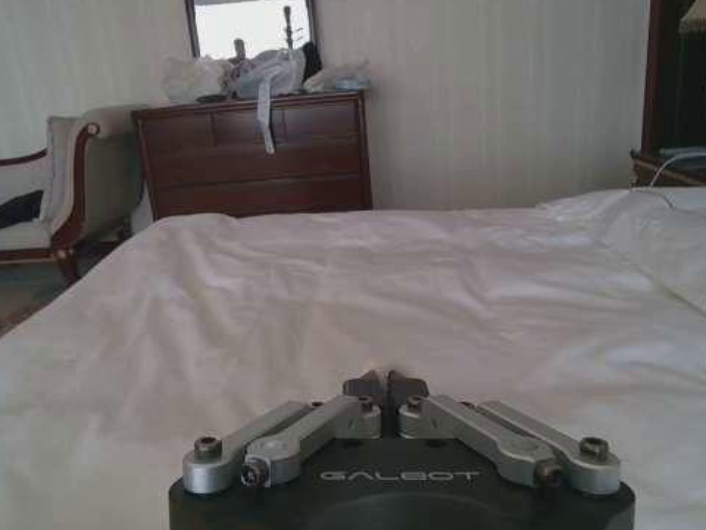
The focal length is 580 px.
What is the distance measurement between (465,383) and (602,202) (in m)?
0.904

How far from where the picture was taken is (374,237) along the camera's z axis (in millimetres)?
1294

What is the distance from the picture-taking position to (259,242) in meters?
1.301

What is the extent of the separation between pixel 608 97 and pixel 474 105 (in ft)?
2.497

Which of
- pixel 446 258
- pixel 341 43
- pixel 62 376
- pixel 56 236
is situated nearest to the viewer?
pixel 62 376

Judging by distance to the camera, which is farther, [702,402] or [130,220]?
[130,220]

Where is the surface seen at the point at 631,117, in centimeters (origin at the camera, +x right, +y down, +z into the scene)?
(160.6, -85.4, 328.8)

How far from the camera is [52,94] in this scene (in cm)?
335.6

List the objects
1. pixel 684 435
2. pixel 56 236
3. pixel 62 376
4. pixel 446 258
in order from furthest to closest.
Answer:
pixel 56 236 → pixel 446 258 → pixel 62 376 → pixel 684 435

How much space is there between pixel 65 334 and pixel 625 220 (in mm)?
1042

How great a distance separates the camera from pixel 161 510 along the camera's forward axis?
49.8 centimetres

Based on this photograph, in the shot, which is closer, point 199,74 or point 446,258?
point 446,258

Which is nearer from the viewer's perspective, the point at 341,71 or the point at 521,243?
the point at 521,243

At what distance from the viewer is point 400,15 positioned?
124.45 inches

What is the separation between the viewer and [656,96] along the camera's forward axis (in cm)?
313.3

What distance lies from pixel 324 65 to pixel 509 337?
2.789 meters

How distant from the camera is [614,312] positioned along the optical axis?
809 mm

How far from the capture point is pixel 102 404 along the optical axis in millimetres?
668

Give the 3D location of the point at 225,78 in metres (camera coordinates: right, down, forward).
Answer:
(-0.674, -0.987, 3.024)

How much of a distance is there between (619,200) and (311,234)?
72.2 cm

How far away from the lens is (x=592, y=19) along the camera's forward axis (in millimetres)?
3137

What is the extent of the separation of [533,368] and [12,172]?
355.7cm

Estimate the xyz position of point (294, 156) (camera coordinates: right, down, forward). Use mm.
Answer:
(-296, -553, 2930)
